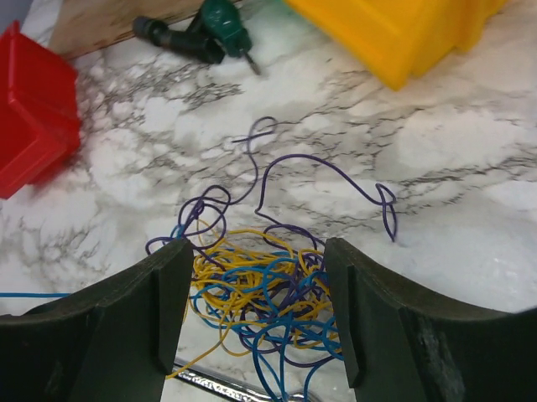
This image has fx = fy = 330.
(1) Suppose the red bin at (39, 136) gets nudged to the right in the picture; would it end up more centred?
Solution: yes
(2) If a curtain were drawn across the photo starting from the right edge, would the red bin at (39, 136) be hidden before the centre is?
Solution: no
